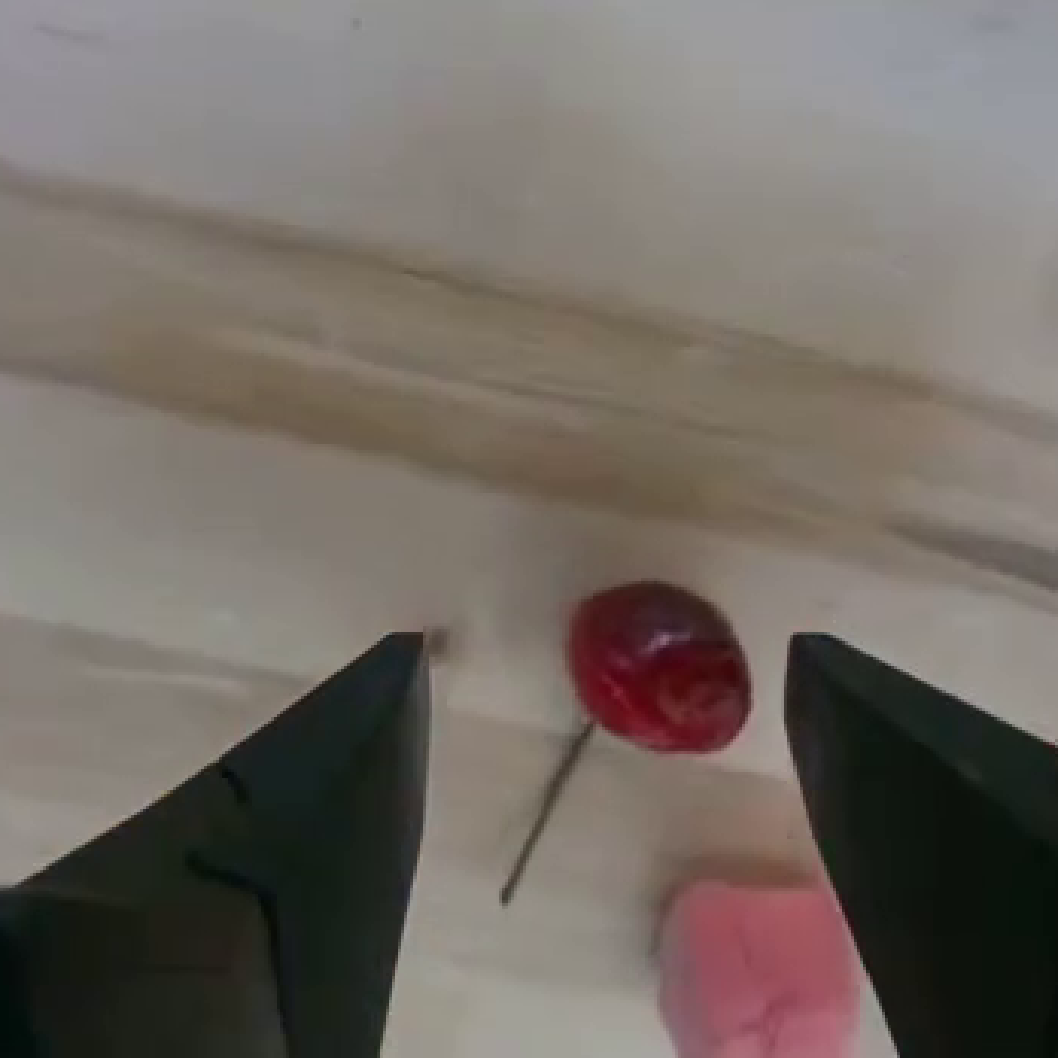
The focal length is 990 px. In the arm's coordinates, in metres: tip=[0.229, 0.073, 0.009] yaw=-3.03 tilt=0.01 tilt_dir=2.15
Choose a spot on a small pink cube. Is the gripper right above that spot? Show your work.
Small pink cube: at (758, 950)
Spot straight below the gripper: (625, 636)
Gap right in the image ≈ 0.020 m
Gap up in the image ≈ -0.048 m
Image right, in the arm's axes = (cos(yaw), sin(yaw)) = (cos(-3.03), sin(-3.03)) = (-0.994, -0.111)
Image up, in the arm's axes = (-sin(yaw), cos(yaw)) = (0.111, -0.994)
Move = gap right × image right + gap up × image up = 0.020 × (-0.994, -0.111) + (-0.048) × (0.111, -0.994) = (-0.025, 0.045) m
Goal = tip + move = (0.229, 0.073) + (-0.025, 0.045) = (0.204, 0.118) m
Length of the move = √((-0.025)² + 0.045²) = 0.051 m
Lined up (within 0.02 m)? 0.051 ≥ 0.02, so no
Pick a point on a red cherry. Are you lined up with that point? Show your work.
Red cherry: at (655, 658)
Spot straight below the gripper: (625, 636)
Gap right in the image ≈ 0.003 m
Gap up in the image ≈ -0.001 m
Image right, in the arm's axes = (cos(yaw), sin(yaw)) = (cos(-3.03), sin(-3.03)) = (-0.994, -0.111)
Image up, in the arm's axes = (-sin(yaw), cos(yaw)) = (0.111, -0.994)
Move = gap right × image right + gap up × image up = 0.003 × (-0.994, -0.111) + (-0.001) × (0.111, -0.994) = (-0.003, 0.001) m
Goal = tip + move = (0.229, 0.073) + (-0.003, 0.001) = (0.226, 0.074) m
Length of the move = √((-0.003)² + 0.001²) = 0.003 m
Lined up (within 0.02 m)? 0.003 < 0.02, so yes
